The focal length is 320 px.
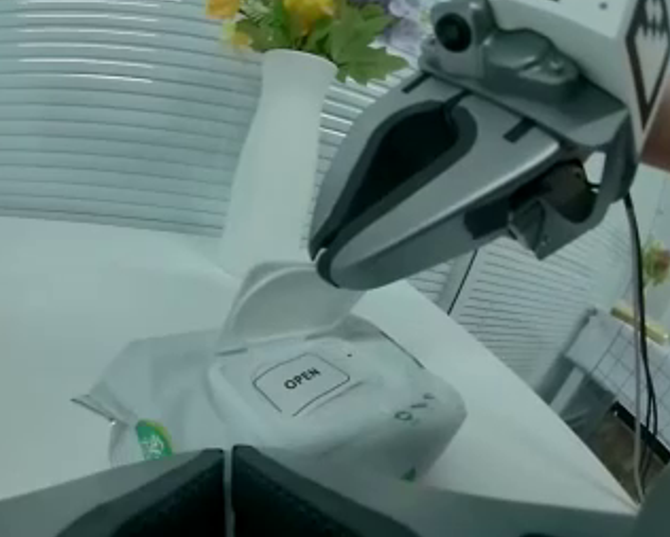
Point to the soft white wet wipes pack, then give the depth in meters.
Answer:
[297, 404], 0.121 meters

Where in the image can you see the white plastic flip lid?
[270, 306]

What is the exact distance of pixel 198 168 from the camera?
1.439 feet

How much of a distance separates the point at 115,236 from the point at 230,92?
26.7cm

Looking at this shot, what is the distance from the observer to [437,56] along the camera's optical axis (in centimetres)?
14.9

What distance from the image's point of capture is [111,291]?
23.5 cm

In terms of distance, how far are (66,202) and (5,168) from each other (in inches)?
4.48

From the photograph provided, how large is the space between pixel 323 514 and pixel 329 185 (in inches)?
5.41

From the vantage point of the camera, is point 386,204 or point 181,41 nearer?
point 386,204

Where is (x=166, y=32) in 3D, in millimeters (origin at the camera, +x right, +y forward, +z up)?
(-206, 352, 339)

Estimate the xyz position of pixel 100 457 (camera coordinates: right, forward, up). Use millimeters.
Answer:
(-103, 104, -89)

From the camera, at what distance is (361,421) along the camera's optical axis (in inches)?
5.06

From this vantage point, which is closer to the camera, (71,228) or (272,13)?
(272,13)

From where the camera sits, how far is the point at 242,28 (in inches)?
10.95

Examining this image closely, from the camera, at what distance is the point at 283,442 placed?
11.6 cm

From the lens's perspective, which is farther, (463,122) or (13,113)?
(13,113)

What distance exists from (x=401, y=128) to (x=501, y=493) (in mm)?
222

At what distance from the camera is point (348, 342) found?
18.3 centimetres

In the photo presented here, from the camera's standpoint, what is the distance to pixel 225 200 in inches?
18.67
